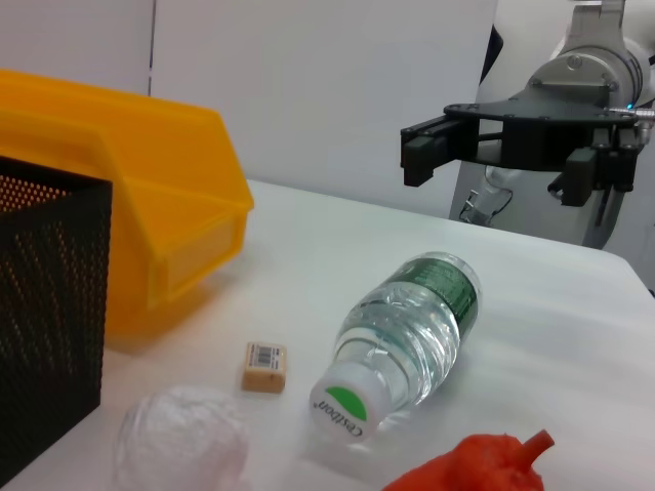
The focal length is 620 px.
Report the depth value at the yellow bin at (154, 214).
A. 457 mm B. 257 mm
A
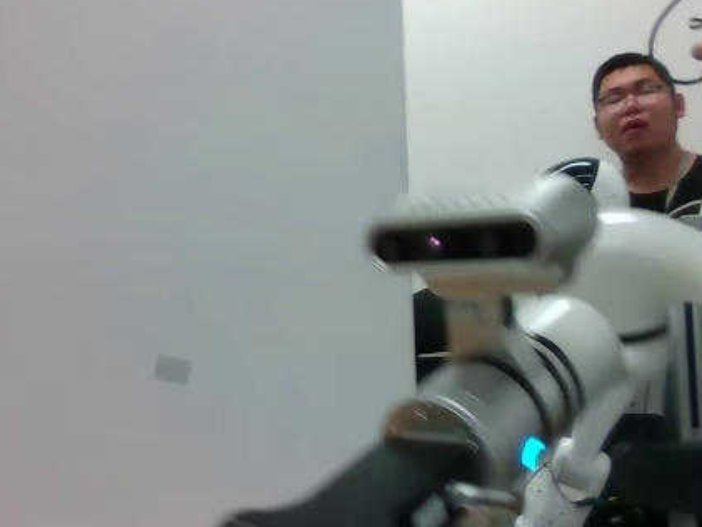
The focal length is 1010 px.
Report the depth value at the surface at (345, 35).
A. 1460 mm B. 865 mm
B
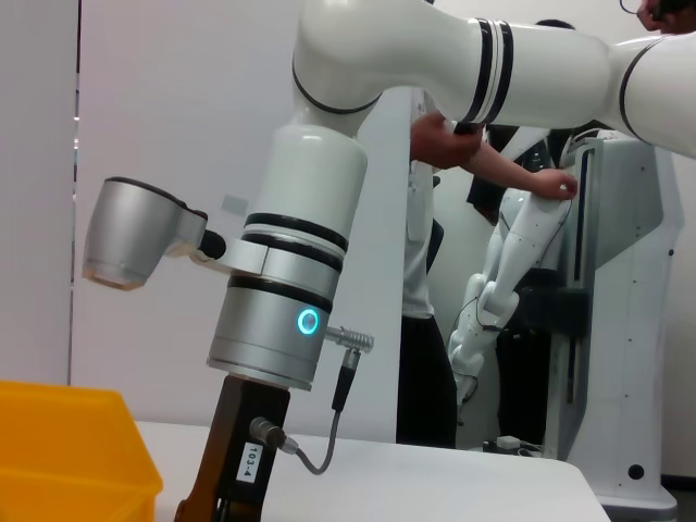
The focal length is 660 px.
Report the depth value at the surface at (191, 145).
A. 1180 mm B. 794 mm
B
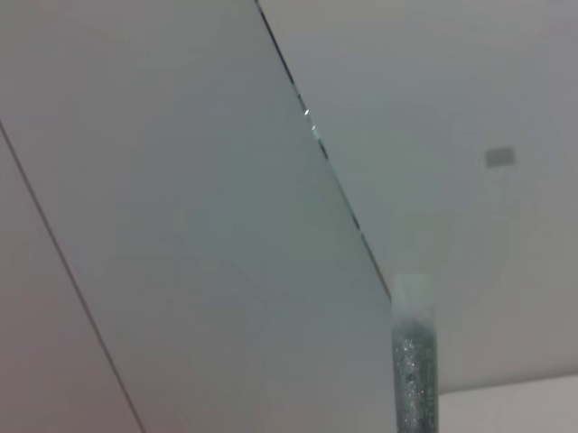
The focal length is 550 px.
Report the depth value at the surface at (372, 333).
A. 1392 mm B. 689 mm
B
